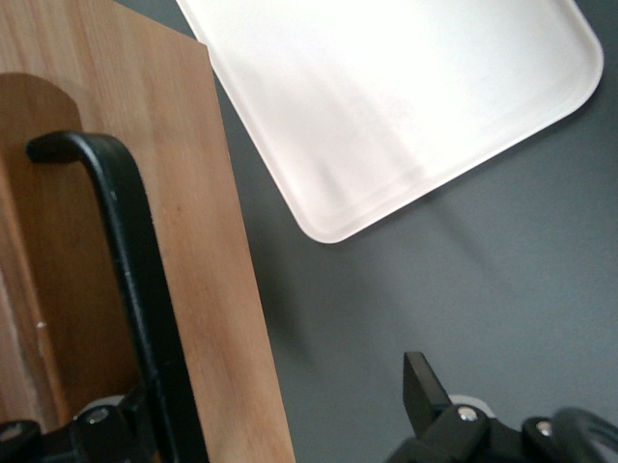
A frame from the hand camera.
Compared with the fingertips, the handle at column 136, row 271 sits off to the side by 44 millimetres left.
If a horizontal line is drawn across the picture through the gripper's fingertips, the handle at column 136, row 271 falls above it.
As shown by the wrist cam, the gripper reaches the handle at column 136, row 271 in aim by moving up.
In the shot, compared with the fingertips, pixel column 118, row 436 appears lower.
